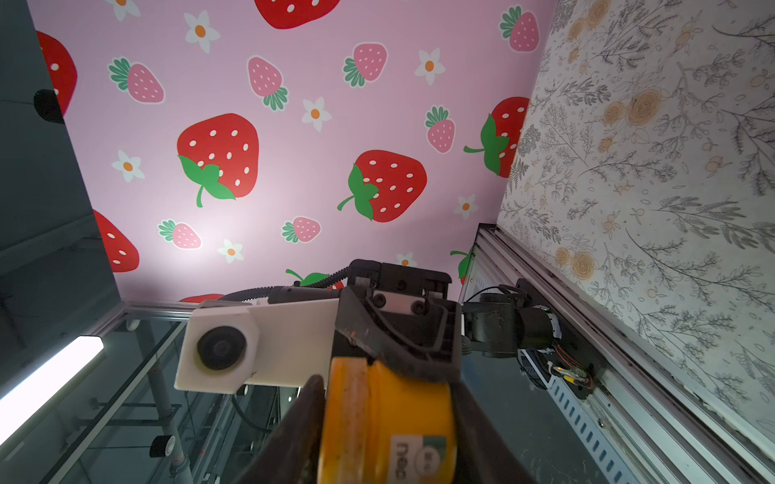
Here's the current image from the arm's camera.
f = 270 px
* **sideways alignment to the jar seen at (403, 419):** Right: 0.5 centimetres.
